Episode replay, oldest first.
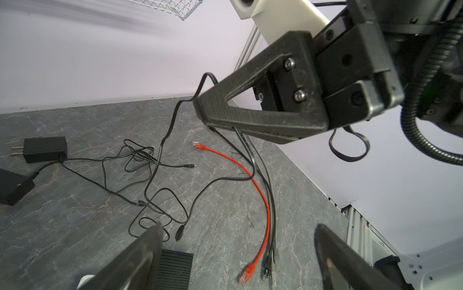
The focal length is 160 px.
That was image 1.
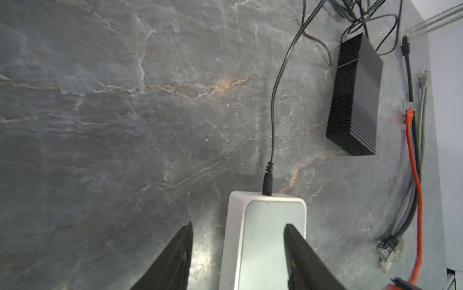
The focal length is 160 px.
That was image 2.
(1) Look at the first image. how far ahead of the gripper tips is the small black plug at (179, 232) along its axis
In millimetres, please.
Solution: 151 mm
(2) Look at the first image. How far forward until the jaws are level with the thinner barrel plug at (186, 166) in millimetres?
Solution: 285 mm
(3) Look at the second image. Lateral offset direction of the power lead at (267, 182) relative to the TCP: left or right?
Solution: right
